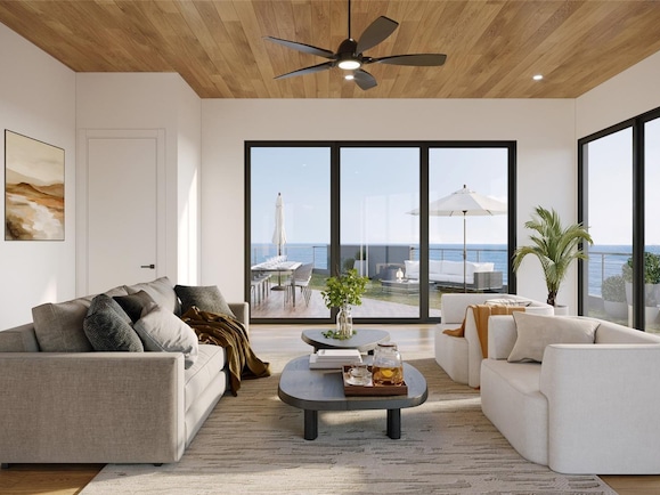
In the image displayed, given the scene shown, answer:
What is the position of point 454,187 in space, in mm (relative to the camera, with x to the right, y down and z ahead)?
(1717, -827, 7107)

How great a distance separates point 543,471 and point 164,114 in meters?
5.15

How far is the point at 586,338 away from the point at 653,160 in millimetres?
3270

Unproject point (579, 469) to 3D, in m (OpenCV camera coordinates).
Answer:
(1.25, 1.11, 2.57)

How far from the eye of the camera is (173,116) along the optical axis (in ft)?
19.2

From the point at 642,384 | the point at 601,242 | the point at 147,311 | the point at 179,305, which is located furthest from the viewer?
the point at 601,242

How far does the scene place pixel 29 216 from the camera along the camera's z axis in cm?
486

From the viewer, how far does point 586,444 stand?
257 cm

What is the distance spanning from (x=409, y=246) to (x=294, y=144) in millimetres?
2126

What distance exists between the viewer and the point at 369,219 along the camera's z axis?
7113 millimetres

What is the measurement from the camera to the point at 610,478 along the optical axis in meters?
2.56

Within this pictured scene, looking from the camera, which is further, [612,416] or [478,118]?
[478,118]

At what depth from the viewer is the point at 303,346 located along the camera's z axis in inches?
221

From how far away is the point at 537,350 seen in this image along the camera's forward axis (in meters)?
3.26

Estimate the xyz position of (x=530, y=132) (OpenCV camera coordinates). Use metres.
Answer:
(2.73, -1.56, 7.01)

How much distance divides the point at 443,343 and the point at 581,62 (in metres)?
3.43

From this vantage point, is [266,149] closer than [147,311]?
No

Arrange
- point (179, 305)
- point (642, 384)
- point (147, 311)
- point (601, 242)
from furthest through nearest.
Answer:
point (601, 242) > point (179, 305) > point (147, 311) > point (642, 384)

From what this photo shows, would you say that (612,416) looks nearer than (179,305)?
Yes

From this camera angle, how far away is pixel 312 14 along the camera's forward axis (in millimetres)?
4257

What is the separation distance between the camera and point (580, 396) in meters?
2.53

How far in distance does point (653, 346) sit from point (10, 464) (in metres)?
3.30

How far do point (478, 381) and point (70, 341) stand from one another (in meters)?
2.90
